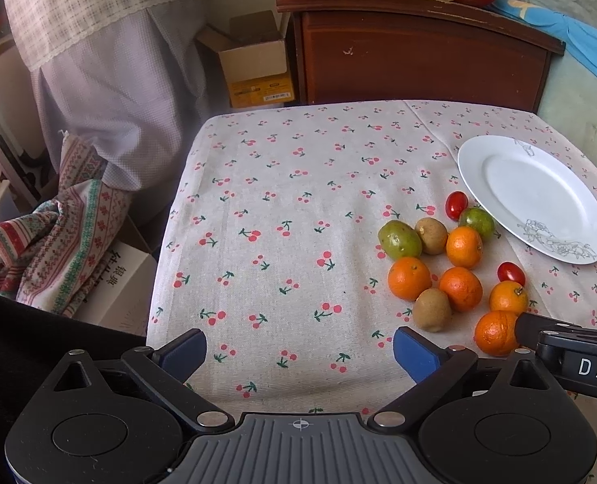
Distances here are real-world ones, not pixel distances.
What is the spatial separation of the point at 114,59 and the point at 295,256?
45.5 cm

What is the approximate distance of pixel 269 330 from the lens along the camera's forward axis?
19.0 cm

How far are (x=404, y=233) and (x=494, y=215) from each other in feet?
0.323

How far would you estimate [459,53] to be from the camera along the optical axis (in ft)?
1.153

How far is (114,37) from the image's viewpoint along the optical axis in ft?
1.105

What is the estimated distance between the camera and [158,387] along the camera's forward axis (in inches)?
2.69

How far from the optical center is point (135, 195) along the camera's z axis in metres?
0.506

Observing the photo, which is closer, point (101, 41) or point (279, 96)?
point (101, 41)

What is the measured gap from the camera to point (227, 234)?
248 millimetres

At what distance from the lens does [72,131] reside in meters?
0.402

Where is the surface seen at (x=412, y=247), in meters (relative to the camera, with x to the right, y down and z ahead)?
(0.080, 0.003, 0.203)

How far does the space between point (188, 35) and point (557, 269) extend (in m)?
0.629

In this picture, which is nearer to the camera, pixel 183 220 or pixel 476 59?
pixel 183 220

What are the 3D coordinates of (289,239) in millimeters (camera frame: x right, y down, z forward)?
(-7, -2, 240)

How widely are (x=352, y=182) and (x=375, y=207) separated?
40mm

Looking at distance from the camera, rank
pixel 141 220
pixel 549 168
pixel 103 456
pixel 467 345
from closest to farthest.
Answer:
1. pixel 103 456
2. pixel 467 345
3. pixel 549 168
4. pixel 141 220

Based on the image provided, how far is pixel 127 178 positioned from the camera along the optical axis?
0.434 meters

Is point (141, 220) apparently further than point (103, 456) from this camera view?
Yes

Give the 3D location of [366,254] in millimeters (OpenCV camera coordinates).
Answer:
(52, 9, 227)

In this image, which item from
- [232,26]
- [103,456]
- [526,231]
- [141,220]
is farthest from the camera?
[232,26]

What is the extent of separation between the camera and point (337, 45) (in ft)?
1.201

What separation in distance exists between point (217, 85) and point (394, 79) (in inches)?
13.63

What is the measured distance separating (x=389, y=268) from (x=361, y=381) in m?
0.088
